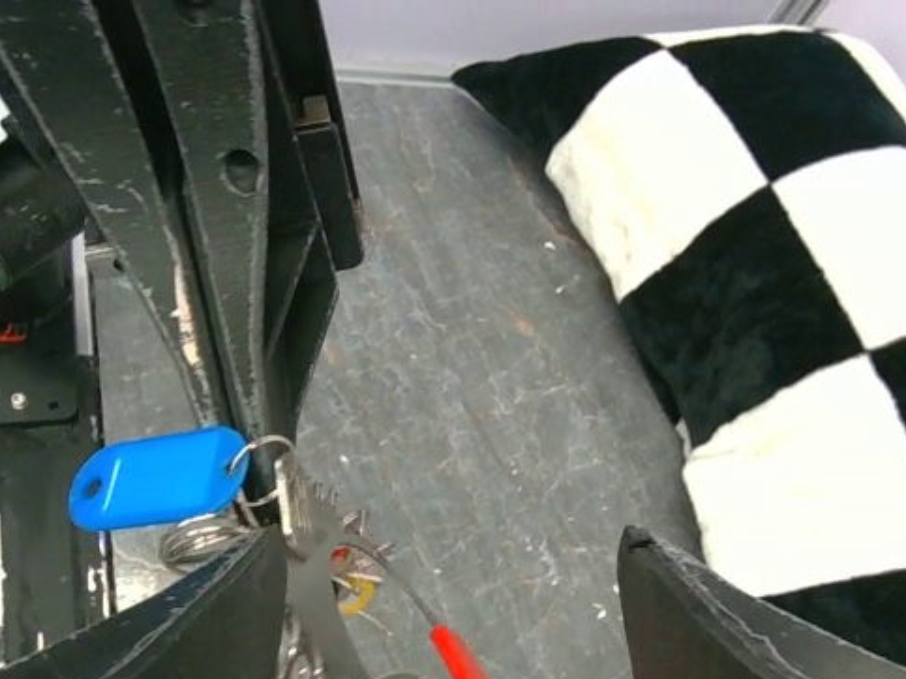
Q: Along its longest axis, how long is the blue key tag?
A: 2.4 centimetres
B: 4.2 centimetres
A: B
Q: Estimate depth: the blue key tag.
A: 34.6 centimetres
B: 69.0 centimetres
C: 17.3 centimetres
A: C
